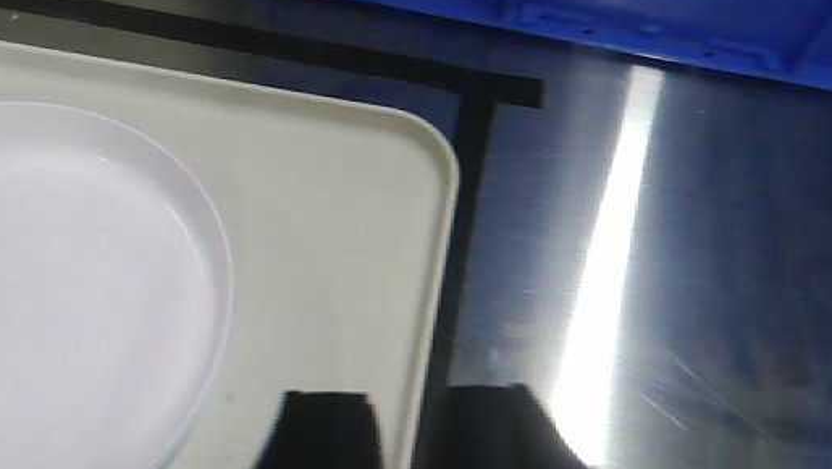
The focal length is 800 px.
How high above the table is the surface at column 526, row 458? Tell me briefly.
It's 0.197 m up.
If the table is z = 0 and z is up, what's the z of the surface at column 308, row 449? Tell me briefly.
It's 0.193 m up.
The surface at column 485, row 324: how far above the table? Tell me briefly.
Its height is 0.000 m.
